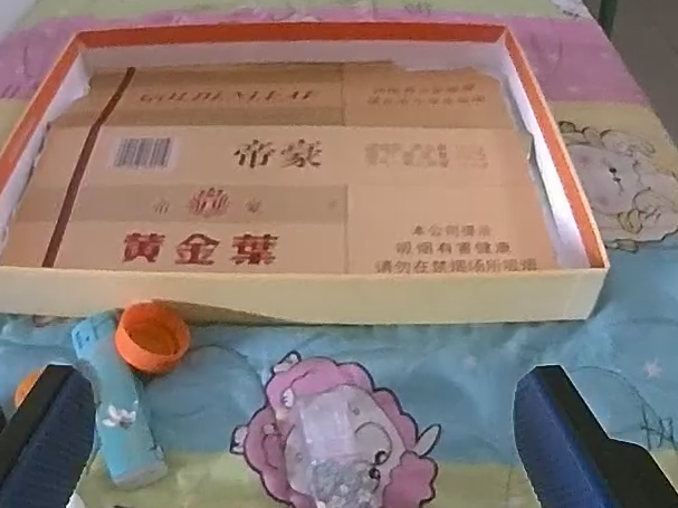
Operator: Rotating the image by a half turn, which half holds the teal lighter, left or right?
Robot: right
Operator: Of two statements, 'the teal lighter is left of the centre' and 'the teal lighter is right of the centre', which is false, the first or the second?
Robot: the second
